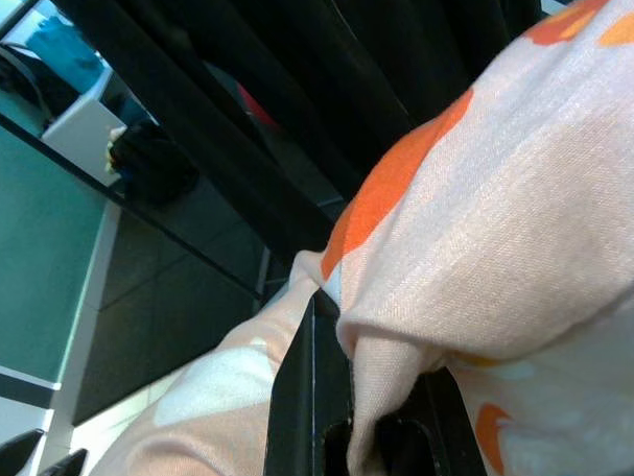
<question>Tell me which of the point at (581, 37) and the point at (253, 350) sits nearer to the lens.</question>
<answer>The point at (581, 37).</answer>
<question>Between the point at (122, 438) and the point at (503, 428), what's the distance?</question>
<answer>3.9 inches.</answer>
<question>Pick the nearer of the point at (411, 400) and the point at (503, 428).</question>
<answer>The point at (411, 400).</answer>
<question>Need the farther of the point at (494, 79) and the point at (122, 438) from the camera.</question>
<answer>The point at (122, 438).</answer>
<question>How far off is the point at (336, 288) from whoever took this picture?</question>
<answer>3.3 inches.</answer>
